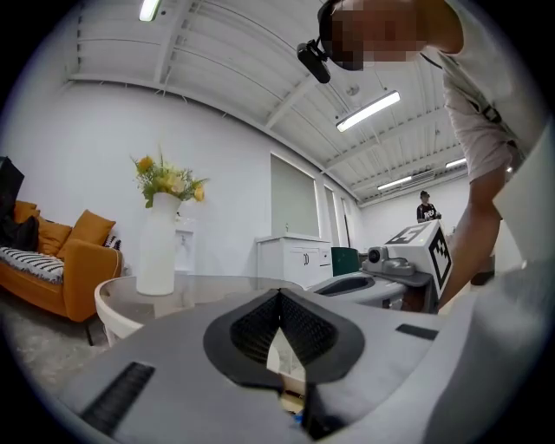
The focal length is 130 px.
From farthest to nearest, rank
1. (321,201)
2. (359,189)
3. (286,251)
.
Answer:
1. (359,189)
2. (321,201)
3. (286,251)

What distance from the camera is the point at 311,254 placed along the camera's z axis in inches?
60.75

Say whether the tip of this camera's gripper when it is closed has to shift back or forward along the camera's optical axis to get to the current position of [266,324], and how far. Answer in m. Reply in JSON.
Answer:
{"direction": "back", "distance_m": 0.030}

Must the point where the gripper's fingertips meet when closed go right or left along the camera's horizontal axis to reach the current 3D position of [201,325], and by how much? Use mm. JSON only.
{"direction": "left", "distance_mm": 46}

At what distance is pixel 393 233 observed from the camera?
3799 mm

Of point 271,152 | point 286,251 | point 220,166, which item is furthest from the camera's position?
point 271,152

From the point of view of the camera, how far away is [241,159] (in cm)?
181.5

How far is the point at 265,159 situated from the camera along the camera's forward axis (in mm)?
2167

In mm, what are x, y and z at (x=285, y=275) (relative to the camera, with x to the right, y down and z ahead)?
(77, 528, 1222)

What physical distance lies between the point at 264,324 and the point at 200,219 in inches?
57.09

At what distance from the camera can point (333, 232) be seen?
3.291m

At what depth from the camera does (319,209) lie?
10.057 feet

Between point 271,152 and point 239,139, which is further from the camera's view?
point 271,152

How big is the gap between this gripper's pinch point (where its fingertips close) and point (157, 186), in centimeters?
37.5

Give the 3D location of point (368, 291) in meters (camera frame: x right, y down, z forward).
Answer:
(0.082, 0.064, 0.097)

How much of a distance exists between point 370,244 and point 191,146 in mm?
5774

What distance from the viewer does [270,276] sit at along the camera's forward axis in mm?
1368

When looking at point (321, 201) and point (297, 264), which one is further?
point (321, 201)

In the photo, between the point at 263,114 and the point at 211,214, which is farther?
the point at 263,114

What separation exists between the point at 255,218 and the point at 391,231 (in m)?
4.905

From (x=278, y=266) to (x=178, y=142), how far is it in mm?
1893

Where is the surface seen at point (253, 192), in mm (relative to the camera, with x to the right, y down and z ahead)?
(-346, -408, 1831)

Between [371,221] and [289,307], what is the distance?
5.689 m

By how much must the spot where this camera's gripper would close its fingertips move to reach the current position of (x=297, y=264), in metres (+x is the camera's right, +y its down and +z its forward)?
(0.196, 0.404, 1.242)

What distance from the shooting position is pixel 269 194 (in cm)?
202.9

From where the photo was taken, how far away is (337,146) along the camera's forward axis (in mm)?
2681
